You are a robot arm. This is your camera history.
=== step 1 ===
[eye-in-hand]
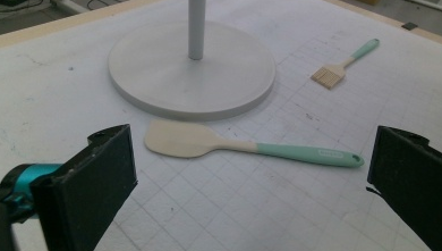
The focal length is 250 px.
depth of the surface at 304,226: 0.190 meters.
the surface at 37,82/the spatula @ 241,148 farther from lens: The surface at 37,82.
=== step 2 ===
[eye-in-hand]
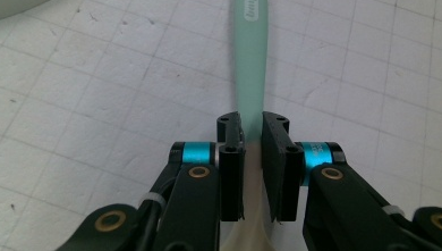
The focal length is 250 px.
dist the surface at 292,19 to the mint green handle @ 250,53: 0.049 meters.
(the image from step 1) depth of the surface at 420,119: 0.292 meters.
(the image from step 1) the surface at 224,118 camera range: 0.259 meters.
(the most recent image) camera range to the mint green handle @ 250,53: 0.104 meters.
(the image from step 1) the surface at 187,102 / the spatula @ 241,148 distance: 0.075 meters.
